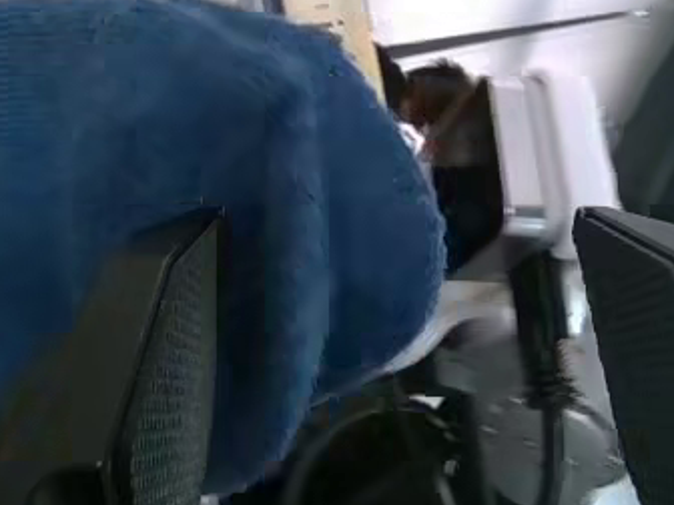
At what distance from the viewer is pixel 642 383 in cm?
8.7

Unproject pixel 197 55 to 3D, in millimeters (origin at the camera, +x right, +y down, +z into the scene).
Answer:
(-19, -27, 105)

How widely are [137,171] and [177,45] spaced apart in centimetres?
1.8

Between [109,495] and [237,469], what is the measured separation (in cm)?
4.6

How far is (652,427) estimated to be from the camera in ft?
0.28

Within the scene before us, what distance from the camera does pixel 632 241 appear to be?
88mm

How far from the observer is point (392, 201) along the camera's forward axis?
0.12 metres

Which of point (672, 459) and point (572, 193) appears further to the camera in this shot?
point (572, 193)

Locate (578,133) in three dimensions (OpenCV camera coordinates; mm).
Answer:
(58, -29, 186)

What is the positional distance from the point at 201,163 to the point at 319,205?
17mm

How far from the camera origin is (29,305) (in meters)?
0.12

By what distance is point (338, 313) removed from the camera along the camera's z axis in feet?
0.38

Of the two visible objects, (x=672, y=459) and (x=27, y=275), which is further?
(x=27, y=275)

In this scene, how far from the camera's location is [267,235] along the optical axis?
10.7 centimetres

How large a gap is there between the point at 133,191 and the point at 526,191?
0.10 metres

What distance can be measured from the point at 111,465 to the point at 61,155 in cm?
6.3

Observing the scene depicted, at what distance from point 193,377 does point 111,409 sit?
0.066 feet

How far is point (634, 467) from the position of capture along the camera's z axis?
8.9cm

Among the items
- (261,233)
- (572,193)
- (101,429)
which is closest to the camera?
(101,429)

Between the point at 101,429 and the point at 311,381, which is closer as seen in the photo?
the point at 101,429

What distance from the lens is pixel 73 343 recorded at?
0.07m

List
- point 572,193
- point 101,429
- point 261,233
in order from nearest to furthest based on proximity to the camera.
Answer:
point 101,429 → point 261,233 → point 572,193

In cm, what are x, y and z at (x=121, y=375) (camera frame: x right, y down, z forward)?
(-1.8, 1.0, 6.7)
